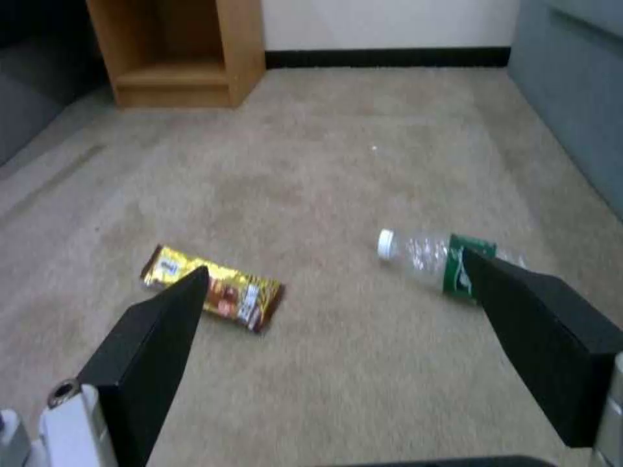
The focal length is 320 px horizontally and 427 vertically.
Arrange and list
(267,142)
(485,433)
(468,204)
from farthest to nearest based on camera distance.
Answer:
(267,142), (468,204), (485,433)

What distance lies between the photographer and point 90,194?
646mm

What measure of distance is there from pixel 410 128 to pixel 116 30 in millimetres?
877

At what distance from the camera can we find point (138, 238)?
21.36 inches

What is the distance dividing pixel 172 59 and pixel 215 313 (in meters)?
0.901

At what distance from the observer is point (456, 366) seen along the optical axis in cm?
35.3

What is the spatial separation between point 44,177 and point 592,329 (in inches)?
36.22

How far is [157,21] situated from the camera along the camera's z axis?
1.110m

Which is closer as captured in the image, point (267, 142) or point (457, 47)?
point (267, 142)

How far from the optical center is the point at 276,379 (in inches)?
14.01

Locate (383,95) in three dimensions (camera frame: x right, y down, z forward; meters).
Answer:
(0.207, -0.293, 0.929)

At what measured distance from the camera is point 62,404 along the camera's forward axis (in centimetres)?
6.4

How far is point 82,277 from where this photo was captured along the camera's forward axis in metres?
0.486

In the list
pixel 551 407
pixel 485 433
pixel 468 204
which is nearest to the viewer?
pixel 551 407

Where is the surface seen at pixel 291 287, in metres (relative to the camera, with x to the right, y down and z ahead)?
(-0.029, 0.060, 0.448)

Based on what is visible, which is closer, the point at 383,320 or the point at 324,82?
the point at 383,320

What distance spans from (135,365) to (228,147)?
719 millimetres

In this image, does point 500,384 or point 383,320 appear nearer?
point 500,384

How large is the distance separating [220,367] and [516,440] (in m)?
0.308

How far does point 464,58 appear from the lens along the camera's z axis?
105.0 centimetres

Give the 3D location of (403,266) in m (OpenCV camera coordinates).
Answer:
(0.128, 0.038, 0.445)

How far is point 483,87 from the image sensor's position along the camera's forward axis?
92.8cm

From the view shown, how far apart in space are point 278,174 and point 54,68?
31.91 inches
